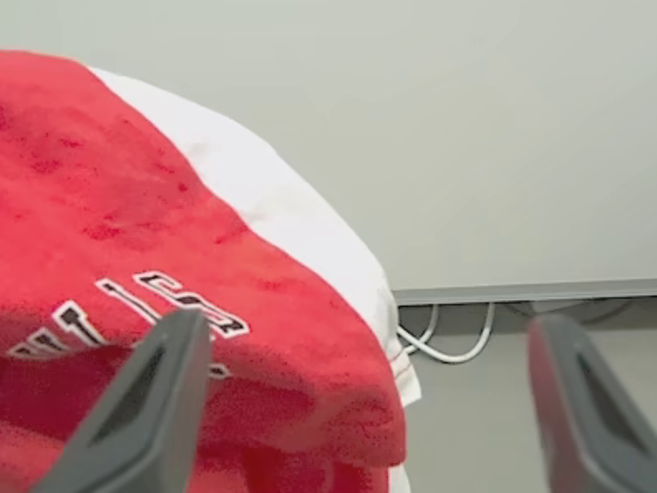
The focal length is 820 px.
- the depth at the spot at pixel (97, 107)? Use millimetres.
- ~173 millimetres
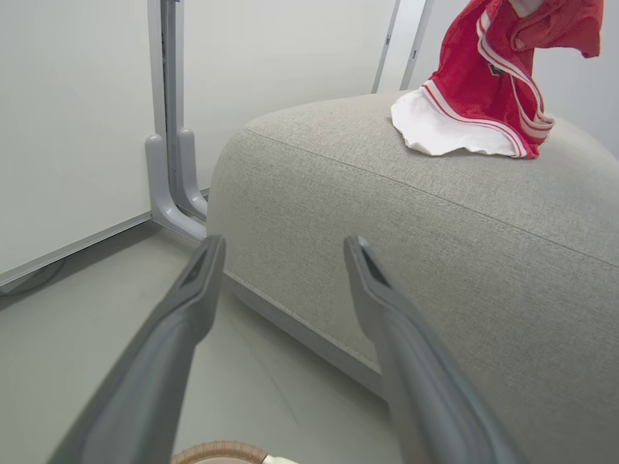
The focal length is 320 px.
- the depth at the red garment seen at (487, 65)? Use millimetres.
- ~381 millimetres
